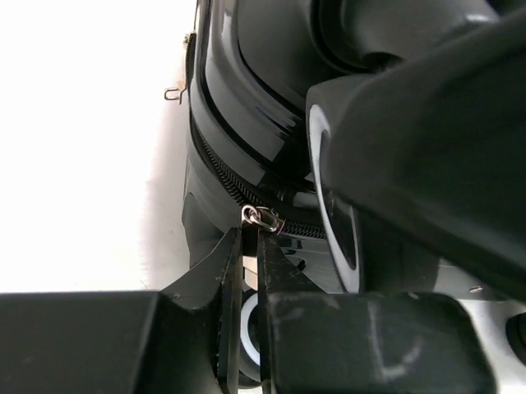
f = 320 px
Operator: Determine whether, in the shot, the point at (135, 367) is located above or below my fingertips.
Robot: Below
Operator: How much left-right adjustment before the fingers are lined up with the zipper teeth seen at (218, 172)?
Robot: Left: 0.6 inches
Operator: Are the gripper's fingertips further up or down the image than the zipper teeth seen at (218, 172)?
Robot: Down
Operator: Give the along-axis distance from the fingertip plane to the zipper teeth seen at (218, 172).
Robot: Roughly 1.0 inches
